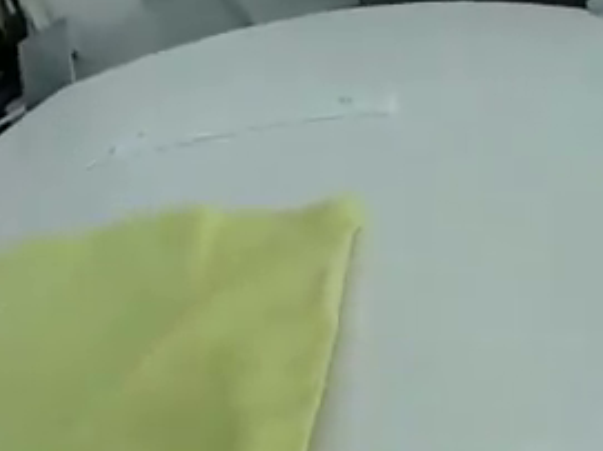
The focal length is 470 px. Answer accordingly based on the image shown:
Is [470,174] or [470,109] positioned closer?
[470,174]

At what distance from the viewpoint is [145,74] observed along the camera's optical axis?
0.777m

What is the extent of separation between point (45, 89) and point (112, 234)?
6.519 feet

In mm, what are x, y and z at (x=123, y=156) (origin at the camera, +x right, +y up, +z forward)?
(-166, 73, 429)

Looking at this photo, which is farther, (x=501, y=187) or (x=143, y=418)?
(x=501, y=187)

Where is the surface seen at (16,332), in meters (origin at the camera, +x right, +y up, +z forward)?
(-0.157, -0.052, 0.222)

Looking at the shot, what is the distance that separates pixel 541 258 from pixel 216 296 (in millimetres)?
151

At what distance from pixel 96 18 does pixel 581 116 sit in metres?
2.495

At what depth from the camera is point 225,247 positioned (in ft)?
0.770

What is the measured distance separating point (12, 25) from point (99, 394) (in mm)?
2607

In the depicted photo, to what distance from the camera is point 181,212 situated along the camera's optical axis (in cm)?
28.0

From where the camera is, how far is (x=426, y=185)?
0.874 feet

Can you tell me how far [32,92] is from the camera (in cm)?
190.2

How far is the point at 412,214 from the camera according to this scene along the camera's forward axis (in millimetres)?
246

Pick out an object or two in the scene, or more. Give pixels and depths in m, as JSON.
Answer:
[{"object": "cloth", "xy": [114, 394], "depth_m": 0.166}]

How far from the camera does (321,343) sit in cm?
17.1

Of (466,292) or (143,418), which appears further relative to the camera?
(466,292)

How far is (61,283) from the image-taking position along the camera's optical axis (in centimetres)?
25.0
